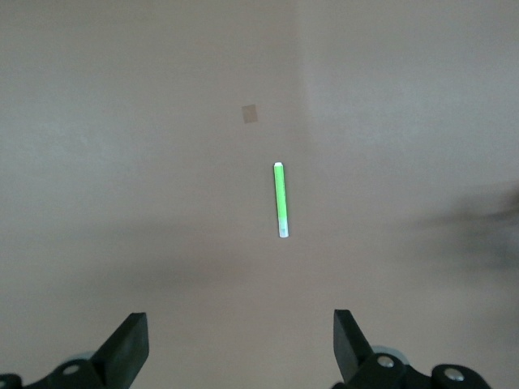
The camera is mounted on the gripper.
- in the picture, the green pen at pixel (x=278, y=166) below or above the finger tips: Above.
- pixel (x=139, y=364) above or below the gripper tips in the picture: Below.
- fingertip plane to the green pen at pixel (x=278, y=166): 15.5 inches.
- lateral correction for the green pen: Right.
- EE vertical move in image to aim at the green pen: Up.
